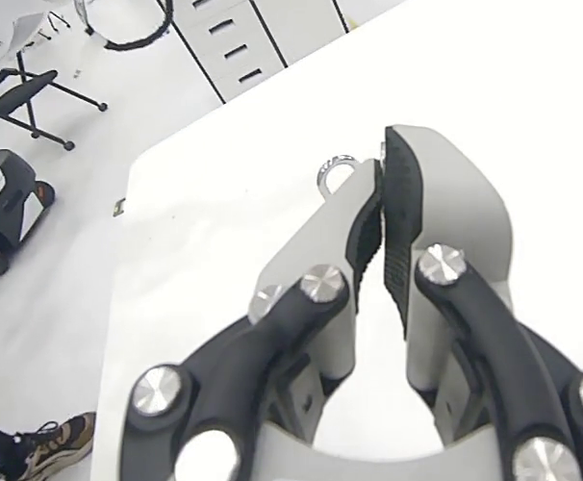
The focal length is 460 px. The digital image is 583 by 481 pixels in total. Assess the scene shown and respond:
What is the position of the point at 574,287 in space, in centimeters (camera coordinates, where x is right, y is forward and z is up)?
(16.0, 24.5, -2.8)

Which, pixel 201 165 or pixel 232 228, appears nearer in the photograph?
pixel 232 228

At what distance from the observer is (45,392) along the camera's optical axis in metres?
1.530

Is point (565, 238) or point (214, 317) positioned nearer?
point (565, 238)

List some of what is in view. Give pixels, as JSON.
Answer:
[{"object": "key", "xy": [337, 171]}]

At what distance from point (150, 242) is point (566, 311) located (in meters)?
0.407

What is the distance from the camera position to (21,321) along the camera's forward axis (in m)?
1.822

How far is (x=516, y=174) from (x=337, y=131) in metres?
0.209

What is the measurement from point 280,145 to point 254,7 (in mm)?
1738

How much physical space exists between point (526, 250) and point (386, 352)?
0.107 m

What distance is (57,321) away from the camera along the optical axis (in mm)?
1739

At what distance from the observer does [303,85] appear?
0.585 metres

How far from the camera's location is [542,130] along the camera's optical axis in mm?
328

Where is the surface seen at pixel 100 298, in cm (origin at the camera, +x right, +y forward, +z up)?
(-63.5, 171.1, -18.9)

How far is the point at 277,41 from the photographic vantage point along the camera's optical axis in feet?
6.793

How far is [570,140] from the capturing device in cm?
30.6

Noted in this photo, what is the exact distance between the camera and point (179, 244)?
48.8 cm
